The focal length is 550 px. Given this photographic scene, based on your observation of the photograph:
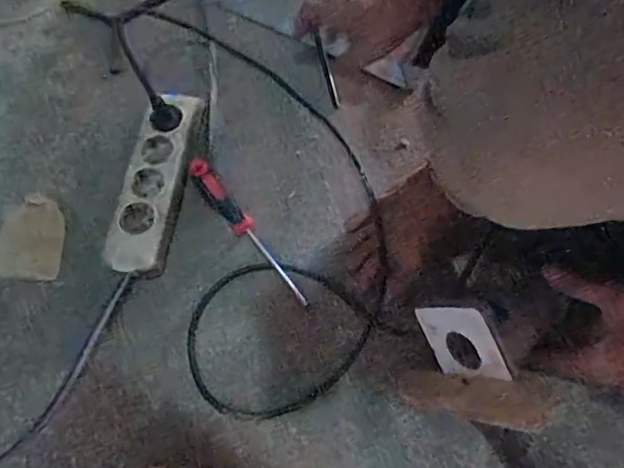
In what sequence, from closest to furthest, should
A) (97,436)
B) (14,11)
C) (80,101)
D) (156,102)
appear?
1. (97,436)
2. (156,102)
3. (80,101)
4. (14,11)

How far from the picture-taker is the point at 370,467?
1.703 feet

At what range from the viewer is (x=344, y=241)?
1.950 ft

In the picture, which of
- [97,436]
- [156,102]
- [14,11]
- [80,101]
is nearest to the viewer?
[97,436]

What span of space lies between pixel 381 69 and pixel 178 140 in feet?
0.847

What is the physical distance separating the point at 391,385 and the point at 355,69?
1.232 feet

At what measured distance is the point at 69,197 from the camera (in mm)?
640

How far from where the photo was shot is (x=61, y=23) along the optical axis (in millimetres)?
739

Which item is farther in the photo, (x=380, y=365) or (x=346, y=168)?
(x=346, y=168)

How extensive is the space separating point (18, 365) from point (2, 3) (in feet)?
1.700

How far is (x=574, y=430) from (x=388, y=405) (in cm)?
17.8

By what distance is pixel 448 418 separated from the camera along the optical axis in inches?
21.01

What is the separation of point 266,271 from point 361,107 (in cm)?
23.6

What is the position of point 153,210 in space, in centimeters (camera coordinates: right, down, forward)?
(-17.0, -2.6, 59.2)

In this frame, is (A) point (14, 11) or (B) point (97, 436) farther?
(A) point (14, 11)

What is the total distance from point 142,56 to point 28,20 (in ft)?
0.660

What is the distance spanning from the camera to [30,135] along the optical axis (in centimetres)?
67.4

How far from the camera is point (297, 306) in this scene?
0.581 metres

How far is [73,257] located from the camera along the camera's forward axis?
60.0 centimetres

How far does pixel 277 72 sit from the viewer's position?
0.690 metres

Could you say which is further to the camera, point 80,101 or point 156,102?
point 80,101

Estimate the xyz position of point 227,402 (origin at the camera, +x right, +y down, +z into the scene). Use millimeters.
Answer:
(-84, 168, 549)

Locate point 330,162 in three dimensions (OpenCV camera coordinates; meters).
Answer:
(0.022, -0.084, 0.650)
